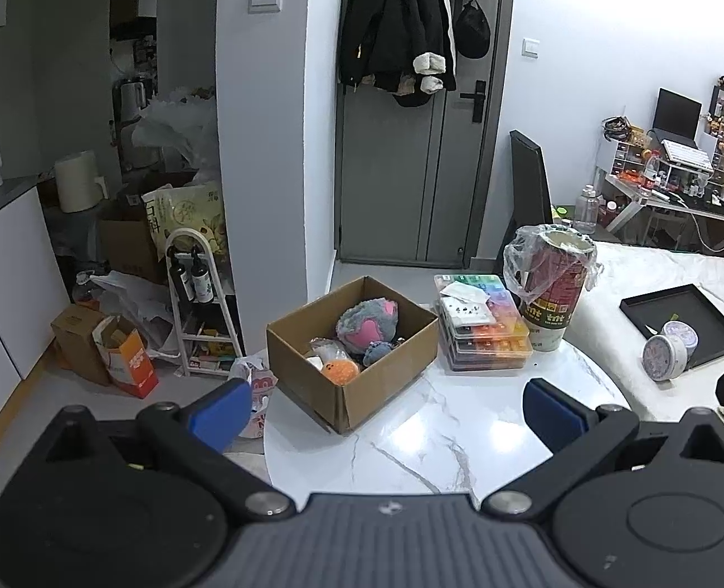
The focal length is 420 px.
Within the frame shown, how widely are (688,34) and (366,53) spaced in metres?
1.80

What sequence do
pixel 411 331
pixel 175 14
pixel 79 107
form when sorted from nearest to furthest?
1. pixel 411 331
2. pixel 175 14
3. pixel 79 107

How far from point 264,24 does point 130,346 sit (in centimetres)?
111.2

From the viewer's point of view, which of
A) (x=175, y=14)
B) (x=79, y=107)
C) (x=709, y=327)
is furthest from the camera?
(x=79, y=107)

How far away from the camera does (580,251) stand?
1.852 ft

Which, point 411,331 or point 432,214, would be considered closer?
point 411,331

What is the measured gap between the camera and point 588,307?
47.75 inches

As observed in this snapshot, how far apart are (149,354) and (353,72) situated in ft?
4.65

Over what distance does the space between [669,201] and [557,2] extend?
1.10m

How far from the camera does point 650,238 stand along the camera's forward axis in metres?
1.94

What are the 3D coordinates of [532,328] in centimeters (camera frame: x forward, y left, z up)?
(66.1, -28.9, -6.0)

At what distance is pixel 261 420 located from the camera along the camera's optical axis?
1.22 metres

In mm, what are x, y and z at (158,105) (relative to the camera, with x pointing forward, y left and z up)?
(1097, 653, 585)

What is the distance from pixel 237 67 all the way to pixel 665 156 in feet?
6.67

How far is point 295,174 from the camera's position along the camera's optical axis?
109.6 centimetres

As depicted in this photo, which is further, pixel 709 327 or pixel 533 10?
pixel 533 10

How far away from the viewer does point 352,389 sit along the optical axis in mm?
485

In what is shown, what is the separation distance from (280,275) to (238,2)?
81.4cm

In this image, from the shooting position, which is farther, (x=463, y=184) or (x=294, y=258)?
(x=463, y=184)

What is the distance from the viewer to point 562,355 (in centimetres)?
66.4

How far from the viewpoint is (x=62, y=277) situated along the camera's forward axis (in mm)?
1602

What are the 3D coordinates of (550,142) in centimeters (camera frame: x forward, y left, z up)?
(184.9, -95.1, 76.9)

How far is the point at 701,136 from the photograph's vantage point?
5.460 feet
